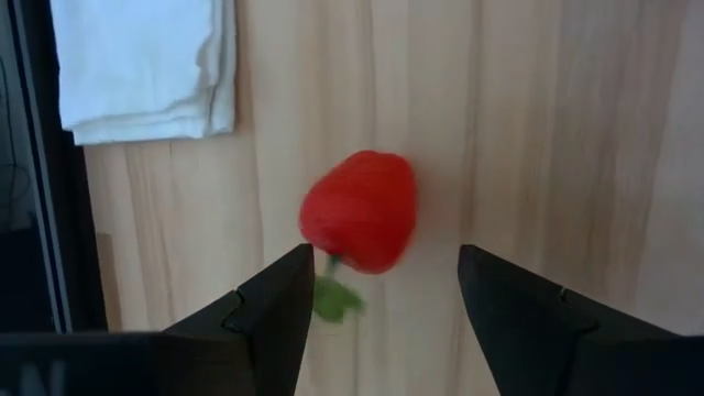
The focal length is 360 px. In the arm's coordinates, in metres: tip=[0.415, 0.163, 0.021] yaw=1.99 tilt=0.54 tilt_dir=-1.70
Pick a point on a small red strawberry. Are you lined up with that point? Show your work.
Small red strawberry: pixel (360, 211)
Where the gripper would land: (398, 256)
Offset right in the picture ≈ -0.010 m
Offset up in the picture ≈ 0.015 m
Picture right, in the arm's axes = (cos(yaw), sin(yaw)) = (cos(1.99), sin(1.99)) = (-0.407, 0.913)
Picture up, in the arm's axes = (-sin(yaw), cos(yaw)) = (-0.913, -0.407)
Move = offset right × picture right + offset up × picture up = -0.010 × (-0.407, 0.913) + 0.015 × (-0.913, -0.407) = (-0.010, -0.015) m
New position = tip + move = (0.415, 0.163) + (-0.010, -0.015) = (0.405, 0.148) m
Distance to move = √((-0.010)² + (-0.015)²) = 0.018 m
Lined up (within 0.02 m)? 0.018 < 0.02, so yes
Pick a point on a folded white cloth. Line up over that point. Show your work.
Folded white cloth: pixel (144, 66)
Where the gripper would land: (398, 256)
Offset right in the picture ≈ -0.132 m
Offset up in the picture ≈ 0.081 m
Picture right, in the arm's axes = (cos(yaw), sin(yaw)) = (cos(1.99), sin(1.99)) = (-0.407, 0.913)
Picture up, in the arm's axes = (-sin(yaw), cos(yaw)) = (-0.913, -0.407)
Move = offset right × picture right + offset up × picture up = -0.132 × (-0.407, 0.913) + 0.081 × (-0.913, -0.407) = (-0.020, -0.153) m
New position = tip + move = (0.415, 0.163) + (-0.020, -0.153) = (0.395, 0.010) m
Distance to move = √((-0.020)² + (-0.153)²) = 0.154 m
Lined up before moving (within 0.02 m)? 0.154 ≥ 0.02, so no
